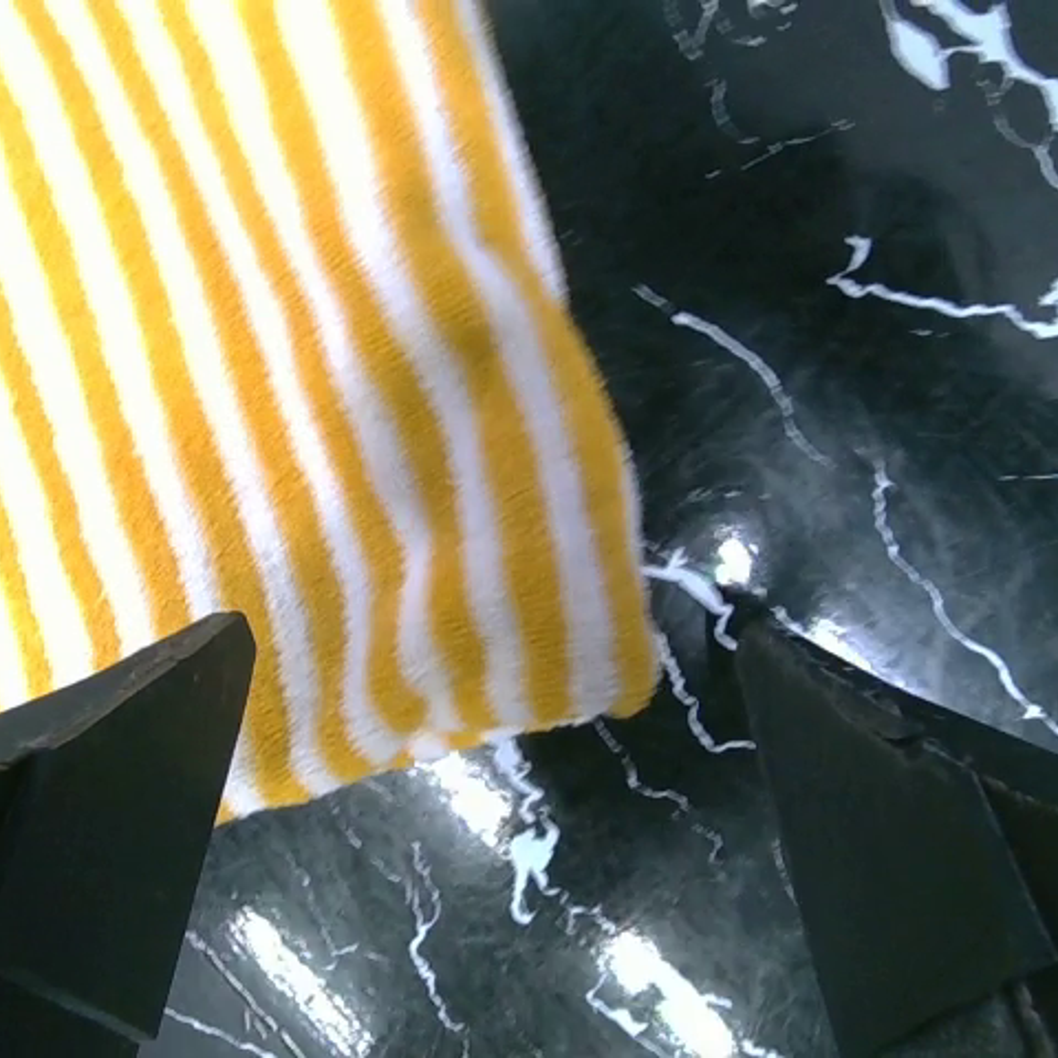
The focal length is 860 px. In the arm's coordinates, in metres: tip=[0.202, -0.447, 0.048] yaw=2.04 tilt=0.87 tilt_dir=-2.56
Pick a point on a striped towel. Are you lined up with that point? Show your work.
Striped towel: at (186, 329)
Spot straight below the gripper: (495, 648)
Error right in the picture ~ -0.065 m
Error up in the picture ~ 0.060 m
Picture right, in the arm's axes = (cos(yaw), sin(yaw)) = (cos(2.04), sin(2.04)) = (-0.452, 0.892)
Picture up, in the arm's axes = (-sin(yaw), cos(yaw)) = (-0.892, -0.452)
Move = error right * picture right + error up * picture up = -0.065 * (-0.452, 0.892) + 0.060 * (-0.892, -0.452) = (-0.024, -0.085) m
Goal = tip + move = (0.202, -0.447) + (-0.024, -0.085) = (0.178, -0.532) m
Distance to move = sqrt((-0.024)**2 + (-0.085)**2) = 0.088 m
Lined up (within 0.02 m)? 0.088 >= 0.02, so no
